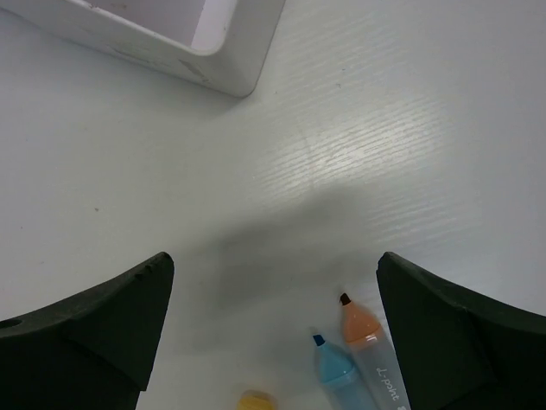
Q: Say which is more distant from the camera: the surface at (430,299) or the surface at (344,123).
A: The farther one is the surface at (344,123).
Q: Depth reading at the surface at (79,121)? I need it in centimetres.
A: The depth is 22.2 cm.
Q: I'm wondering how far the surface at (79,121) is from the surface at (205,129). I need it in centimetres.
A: Best guess: 8.6 cm.
